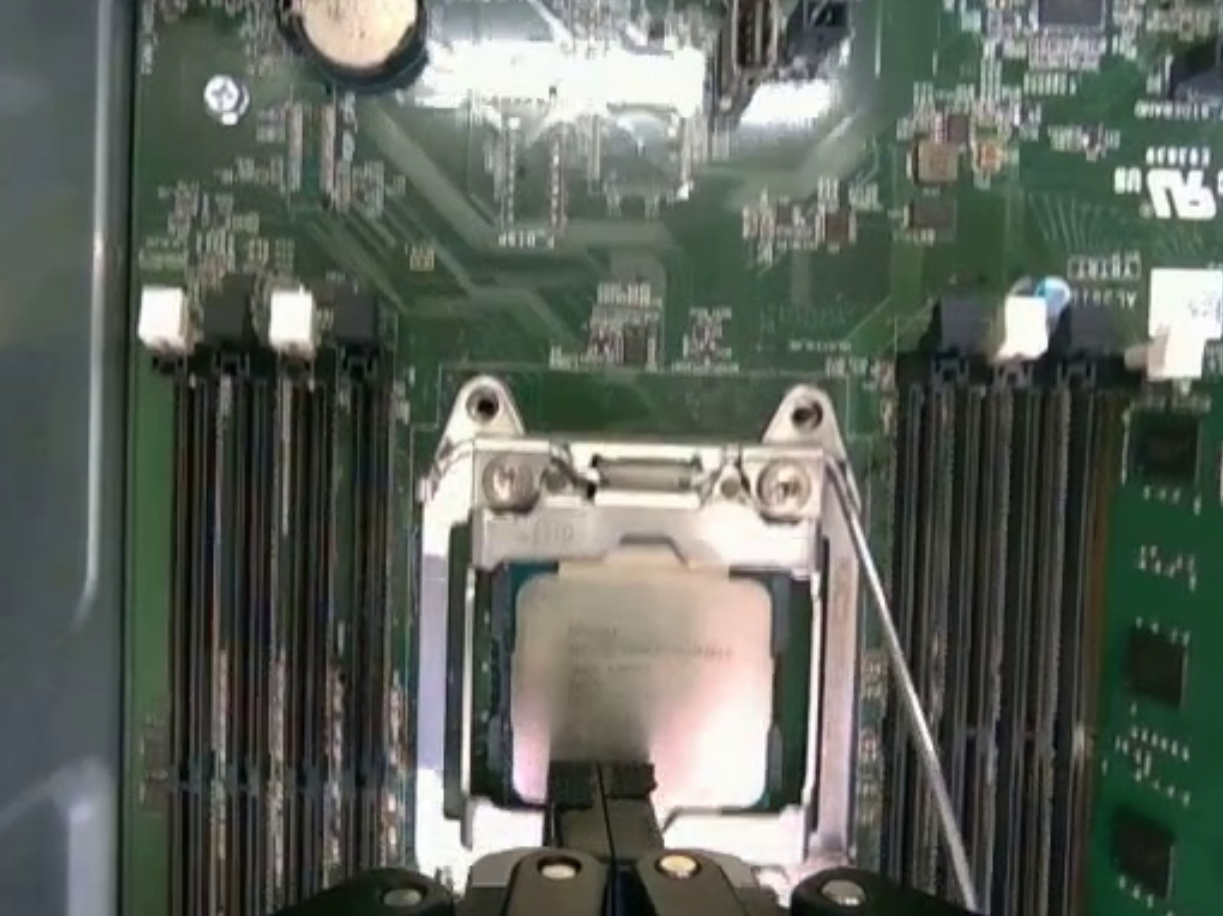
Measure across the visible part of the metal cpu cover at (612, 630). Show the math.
Real size ≈ 7.4 cm
Opposite edges: (423, 630), (854, 630)
Size in the image = 854 - 423 = 431 px
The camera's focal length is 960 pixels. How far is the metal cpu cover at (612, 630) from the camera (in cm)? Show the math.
Distance from the camera = focal length × real size / size in the image = 960 × 7.4 / 431 = 16.5 cm
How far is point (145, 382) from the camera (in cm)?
16.4
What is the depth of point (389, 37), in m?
0.159
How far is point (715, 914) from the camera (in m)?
0.102
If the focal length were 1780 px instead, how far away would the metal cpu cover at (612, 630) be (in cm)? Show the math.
Distance from the camera = focal length × real size / size in the image = 1780 × 7.4 / 431 = 30.6 cm
